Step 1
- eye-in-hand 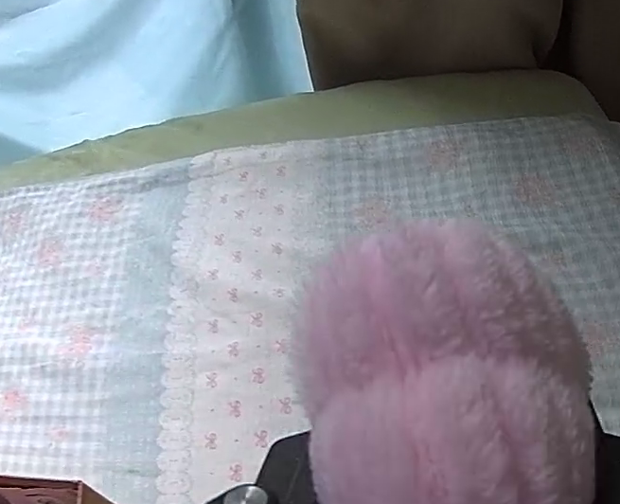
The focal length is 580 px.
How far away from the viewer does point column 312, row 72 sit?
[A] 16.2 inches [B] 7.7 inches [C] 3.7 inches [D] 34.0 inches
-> D
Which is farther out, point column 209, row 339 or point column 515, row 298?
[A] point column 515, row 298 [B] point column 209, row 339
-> B
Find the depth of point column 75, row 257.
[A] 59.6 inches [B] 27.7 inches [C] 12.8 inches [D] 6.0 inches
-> B
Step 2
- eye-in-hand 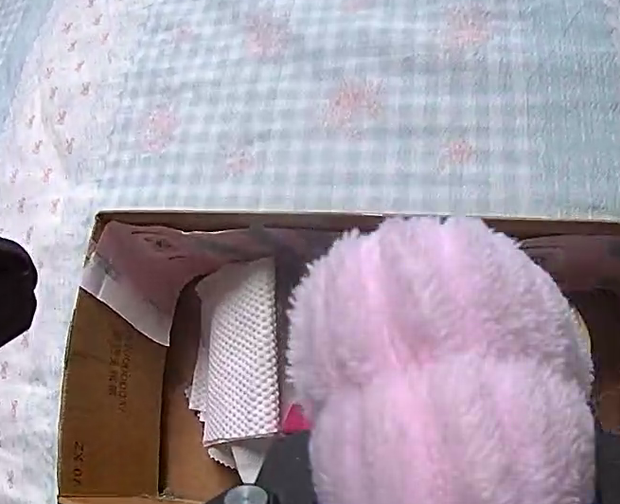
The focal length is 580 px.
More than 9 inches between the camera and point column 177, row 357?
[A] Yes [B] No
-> A
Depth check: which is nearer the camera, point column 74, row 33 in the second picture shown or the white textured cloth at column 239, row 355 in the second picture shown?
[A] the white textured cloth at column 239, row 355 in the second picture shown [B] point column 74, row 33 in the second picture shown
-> A
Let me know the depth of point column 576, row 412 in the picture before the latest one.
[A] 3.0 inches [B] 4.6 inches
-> A
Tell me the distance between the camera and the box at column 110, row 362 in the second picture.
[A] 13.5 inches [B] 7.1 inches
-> A
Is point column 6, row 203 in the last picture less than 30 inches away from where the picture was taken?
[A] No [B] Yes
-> B
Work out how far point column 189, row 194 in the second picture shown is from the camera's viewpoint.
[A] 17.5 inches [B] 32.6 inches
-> A
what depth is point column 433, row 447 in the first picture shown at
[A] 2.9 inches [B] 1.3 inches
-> A
